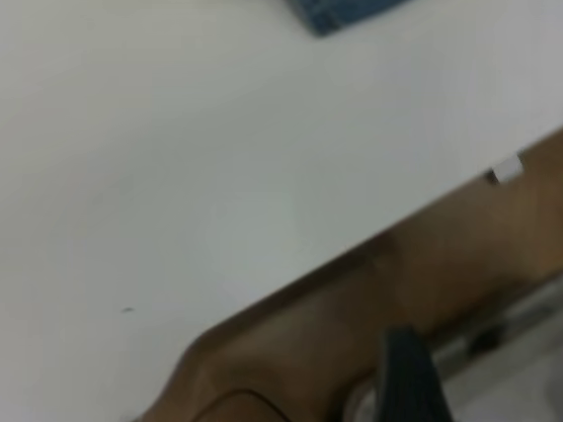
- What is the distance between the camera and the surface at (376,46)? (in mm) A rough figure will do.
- Estimated at 434 mm.
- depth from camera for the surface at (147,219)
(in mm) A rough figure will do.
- The camera is 380 mm from the surface at (147,219).
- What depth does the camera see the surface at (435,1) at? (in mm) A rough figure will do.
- About 449 mm.
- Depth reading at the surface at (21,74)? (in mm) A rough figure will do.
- It's about 393 mm away.
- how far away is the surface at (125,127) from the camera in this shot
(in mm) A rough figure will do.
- 395 mm or so.
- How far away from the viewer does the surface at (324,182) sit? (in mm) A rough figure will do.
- Somewhere near 406 mm.
